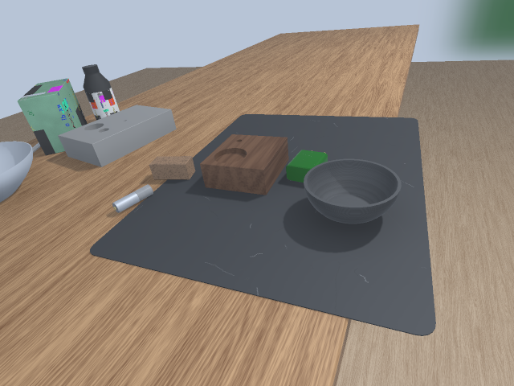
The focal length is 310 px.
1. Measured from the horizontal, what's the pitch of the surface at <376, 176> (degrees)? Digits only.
70
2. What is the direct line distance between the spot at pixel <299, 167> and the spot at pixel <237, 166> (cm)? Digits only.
7.7
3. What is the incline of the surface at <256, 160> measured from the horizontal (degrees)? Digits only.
0
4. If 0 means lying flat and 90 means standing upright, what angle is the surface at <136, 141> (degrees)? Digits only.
90
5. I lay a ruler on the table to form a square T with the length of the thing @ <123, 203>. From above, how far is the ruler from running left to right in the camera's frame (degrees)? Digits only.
45
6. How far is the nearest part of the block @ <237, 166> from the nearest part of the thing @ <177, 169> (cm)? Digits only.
3.3
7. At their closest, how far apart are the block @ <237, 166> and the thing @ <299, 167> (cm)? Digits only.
1.4
